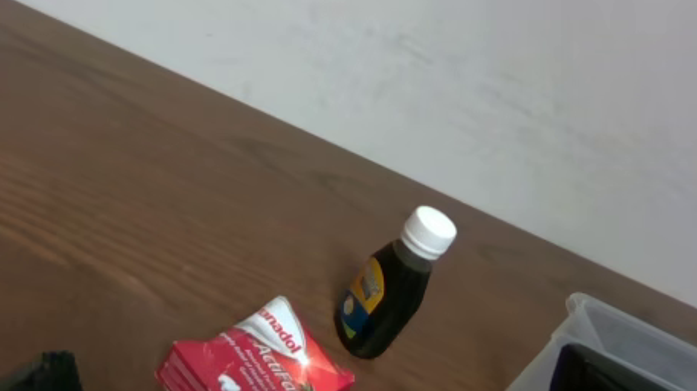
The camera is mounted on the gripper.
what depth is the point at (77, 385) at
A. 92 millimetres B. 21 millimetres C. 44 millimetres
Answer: A
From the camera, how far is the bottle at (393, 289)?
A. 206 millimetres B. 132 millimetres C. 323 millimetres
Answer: C
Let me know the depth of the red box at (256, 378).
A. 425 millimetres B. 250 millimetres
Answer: B
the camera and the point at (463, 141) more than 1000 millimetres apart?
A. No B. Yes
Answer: A
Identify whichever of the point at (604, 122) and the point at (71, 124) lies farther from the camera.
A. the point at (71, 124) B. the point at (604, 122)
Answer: B
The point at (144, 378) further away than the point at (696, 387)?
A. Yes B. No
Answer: B
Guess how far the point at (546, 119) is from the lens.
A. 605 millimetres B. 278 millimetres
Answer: A
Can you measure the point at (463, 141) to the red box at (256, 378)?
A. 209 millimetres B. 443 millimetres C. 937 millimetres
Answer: B
